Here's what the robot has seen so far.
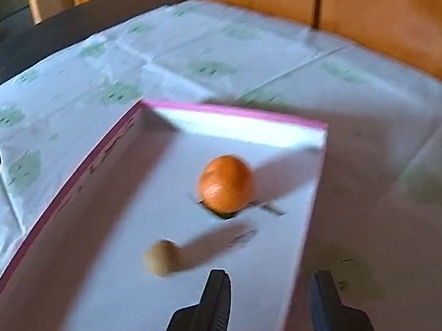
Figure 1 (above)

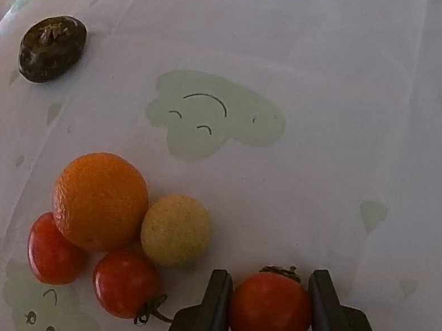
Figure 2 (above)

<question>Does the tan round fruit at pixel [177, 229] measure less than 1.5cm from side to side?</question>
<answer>No.</answer>
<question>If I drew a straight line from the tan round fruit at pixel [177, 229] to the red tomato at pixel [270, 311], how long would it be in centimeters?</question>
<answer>About 4.3cm.</answer>
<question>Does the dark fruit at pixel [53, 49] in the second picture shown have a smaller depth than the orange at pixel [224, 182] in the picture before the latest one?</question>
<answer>Yes.</answer>
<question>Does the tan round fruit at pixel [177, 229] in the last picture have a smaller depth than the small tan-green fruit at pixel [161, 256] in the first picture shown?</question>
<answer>Yes.</answer>
